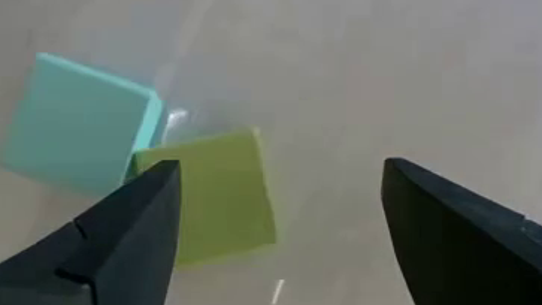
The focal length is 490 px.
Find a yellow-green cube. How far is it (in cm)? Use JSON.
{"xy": [215, 196], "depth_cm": 12.7}
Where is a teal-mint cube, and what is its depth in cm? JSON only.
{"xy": [79, 124], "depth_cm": 11.9}
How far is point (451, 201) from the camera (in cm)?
8.2
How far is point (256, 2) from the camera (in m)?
0.152
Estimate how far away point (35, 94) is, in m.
0.120
